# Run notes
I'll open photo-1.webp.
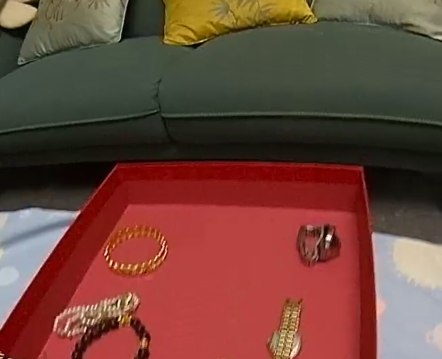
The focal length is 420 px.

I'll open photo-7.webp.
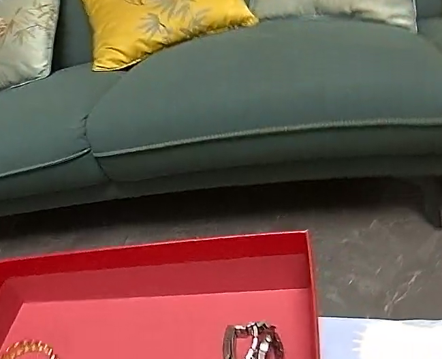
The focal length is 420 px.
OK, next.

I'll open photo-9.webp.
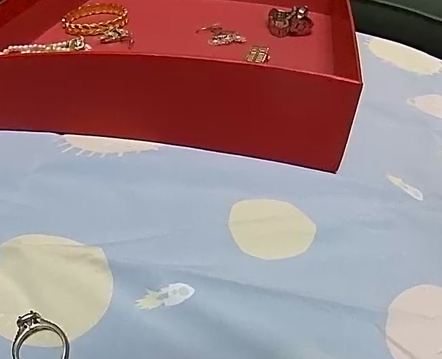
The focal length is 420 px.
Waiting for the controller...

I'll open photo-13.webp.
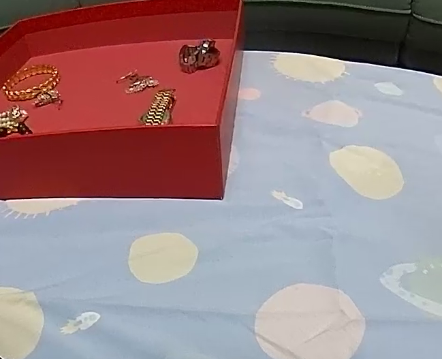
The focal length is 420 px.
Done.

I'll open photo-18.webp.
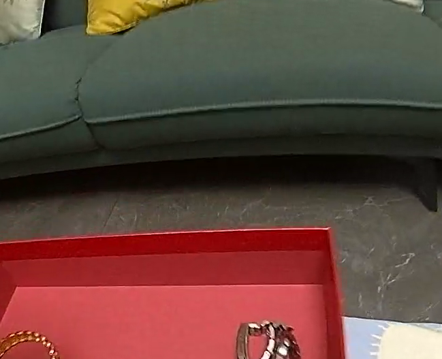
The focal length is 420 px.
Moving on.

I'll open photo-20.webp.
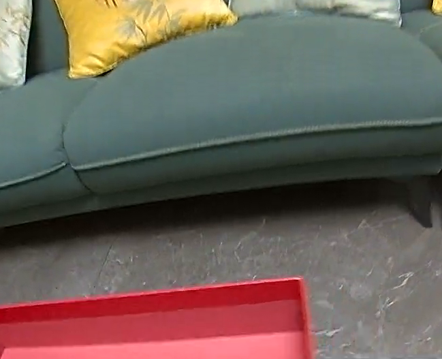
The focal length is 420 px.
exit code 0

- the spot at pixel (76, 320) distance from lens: 25.7 cm
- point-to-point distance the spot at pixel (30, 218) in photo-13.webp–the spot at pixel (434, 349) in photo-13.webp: 22.8 cm
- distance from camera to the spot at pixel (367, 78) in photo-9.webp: 27.1 cm
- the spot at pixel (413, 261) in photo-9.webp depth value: 15.7 cm
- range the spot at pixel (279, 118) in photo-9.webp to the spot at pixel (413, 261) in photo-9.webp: 8.1 cm
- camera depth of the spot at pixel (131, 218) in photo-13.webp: 22.5 cm
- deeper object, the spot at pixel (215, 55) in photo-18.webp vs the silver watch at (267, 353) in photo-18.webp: The spot at pixel (215, 55) in photo-18.webp
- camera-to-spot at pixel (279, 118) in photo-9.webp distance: 18.1 cm
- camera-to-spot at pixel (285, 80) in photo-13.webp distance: 33.3 cm
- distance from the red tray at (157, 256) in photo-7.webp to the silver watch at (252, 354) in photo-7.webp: 9.2 cm
